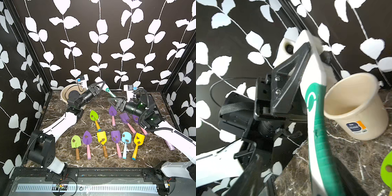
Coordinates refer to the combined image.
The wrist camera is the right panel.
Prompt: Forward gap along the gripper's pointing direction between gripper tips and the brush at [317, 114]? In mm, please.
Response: 7 millimeters

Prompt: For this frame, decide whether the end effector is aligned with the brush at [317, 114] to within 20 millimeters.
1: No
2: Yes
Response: 1

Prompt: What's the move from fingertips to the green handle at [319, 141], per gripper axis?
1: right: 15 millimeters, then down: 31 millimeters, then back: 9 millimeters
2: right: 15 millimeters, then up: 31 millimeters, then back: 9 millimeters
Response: 2

